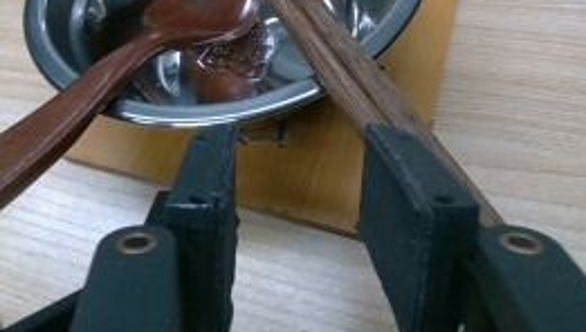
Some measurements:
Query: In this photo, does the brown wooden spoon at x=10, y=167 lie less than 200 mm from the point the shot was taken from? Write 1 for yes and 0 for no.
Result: 1
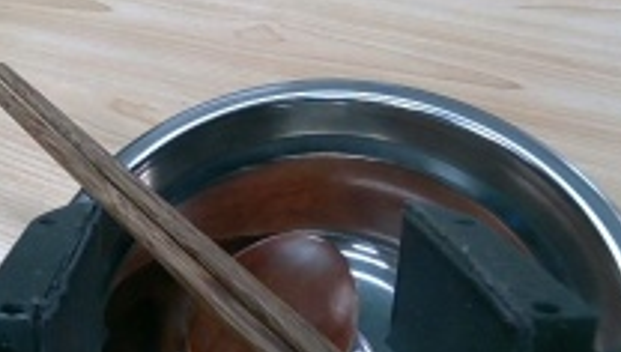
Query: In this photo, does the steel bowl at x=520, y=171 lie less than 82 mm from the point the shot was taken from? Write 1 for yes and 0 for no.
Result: 0
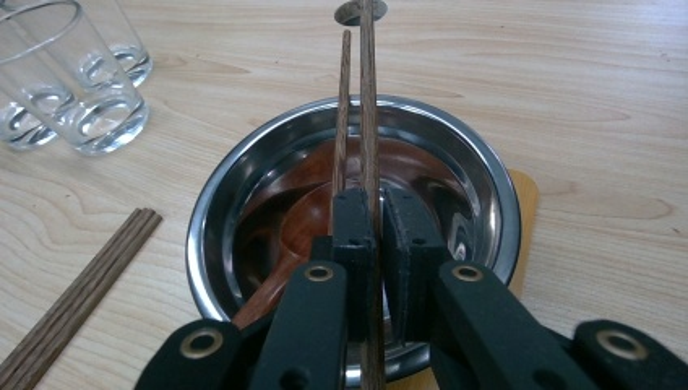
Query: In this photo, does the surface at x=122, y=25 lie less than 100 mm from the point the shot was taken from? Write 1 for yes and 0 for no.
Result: 0
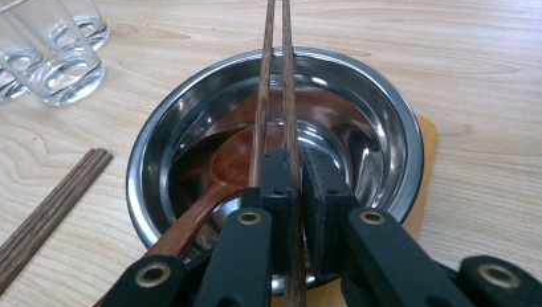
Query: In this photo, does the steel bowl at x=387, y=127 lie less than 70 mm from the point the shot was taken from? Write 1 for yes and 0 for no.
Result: 0
